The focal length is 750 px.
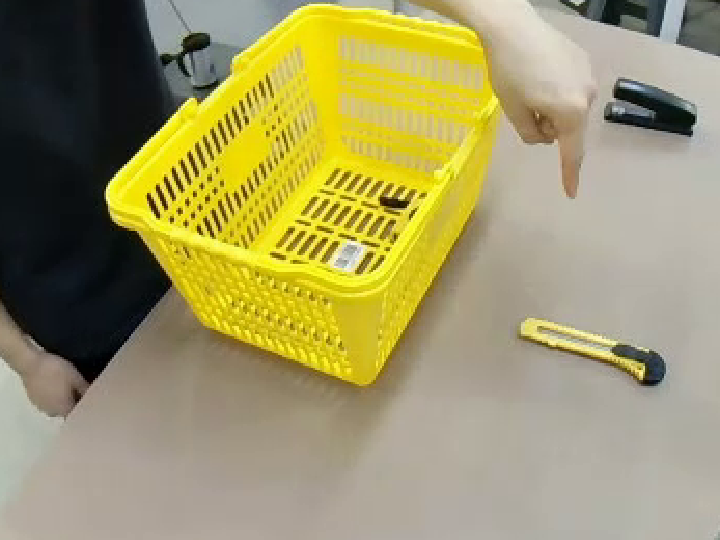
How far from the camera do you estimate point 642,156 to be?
87.5 cm

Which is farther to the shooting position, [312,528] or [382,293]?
[312,528]

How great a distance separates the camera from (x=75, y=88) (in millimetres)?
695

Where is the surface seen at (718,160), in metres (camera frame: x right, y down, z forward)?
(0.449, -0.145, 0.868)

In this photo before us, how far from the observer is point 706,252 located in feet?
2.51

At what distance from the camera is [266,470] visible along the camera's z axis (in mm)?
630

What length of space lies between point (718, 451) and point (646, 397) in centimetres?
8.5

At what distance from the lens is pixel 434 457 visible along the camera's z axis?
62.6 cm

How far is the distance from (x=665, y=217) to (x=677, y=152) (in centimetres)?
12.8

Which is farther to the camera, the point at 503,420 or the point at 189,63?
the point at 189,63

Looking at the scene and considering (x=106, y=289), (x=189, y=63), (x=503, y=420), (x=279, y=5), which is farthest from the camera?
(x=279, y=5)

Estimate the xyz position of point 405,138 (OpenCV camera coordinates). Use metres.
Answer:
(0.049, -0.147, 0.826)

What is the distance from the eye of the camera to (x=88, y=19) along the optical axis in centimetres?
67.5

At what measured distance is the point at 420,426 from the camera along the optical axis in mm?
648

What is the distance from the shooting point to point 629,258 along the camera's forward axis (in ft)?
2.50

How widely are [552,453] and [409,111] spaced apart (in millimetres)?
394

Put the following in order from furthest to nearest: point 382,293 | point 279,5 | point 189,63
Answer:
point 279,5 > point 189,63 > point 382,293

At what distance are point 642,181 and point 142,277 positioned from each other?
0.61 m

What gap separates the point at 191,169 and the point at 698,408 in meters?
0.52

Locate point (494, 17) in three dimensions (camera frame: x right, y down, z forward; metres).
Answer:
(0.097, -0.190, 0.535)

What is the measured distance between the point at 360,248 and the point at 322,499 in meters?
0.28

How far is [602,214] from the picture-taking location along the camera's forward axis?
809 millimetres
